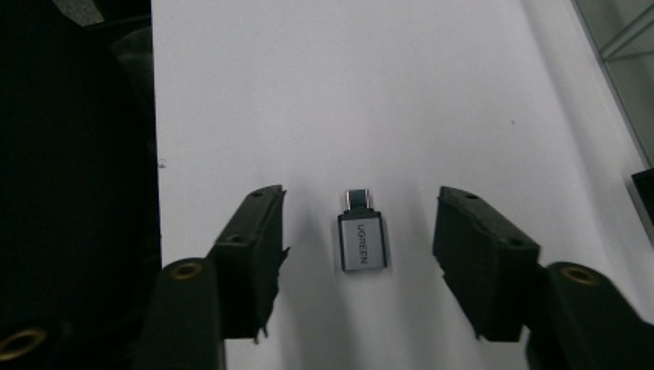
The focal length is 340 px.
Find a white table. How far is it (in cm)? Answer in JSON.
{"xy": [347, 93], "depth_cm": 12.9}
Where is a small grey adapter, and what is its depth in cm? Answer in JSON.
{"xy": [363, 238], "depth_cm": 10.8}
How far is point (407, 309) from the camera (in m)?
0.11
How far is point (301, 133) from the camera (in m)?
0.12
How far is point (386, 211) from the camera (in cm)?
11.7
